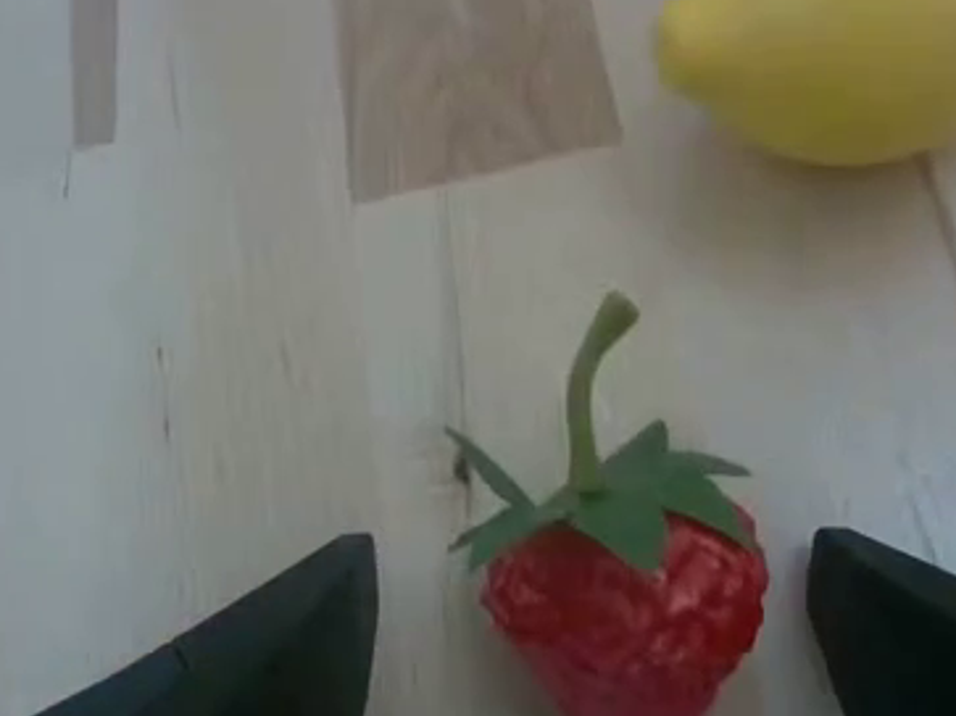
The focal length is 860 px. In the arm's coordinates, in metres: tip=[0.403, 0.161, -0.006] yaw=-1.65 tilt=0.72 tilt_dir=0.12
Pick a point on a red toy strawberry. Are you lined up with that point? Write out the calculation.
Red toy strawberry: at (630, 606)
Going straight down, the gripper lands at: (596, 562)
Offset right in the picture ≈ 0.005 m
Offset up in the picture ≈ -0.008 m
Picture right, in the arm's axes = (cos(yaw), sin(yaw)) = (cos(-1.65), sin(-1.65)) = (-0.079, -0.997)
Picture up, in the arm's axes = (-sin(yaw), cos(yaw)) = (0.997, -0.079)
Move = offset right * picture right + offset up * picture up = 0.005 * (-0.079, -0.997) + (-0.008) * (0.997, -0.079) = (-0.008, -0.004) m
New position = tip + move = (0.403, 0.161) + (-0.008, -0.004) = (0.395, 0.157) m
Distance to move = sqrt((-0.008)^2 + (-0.004)^2) = 0.009 m
Lined up (within 0.02 m)? 0.009 < 0.02, so yes
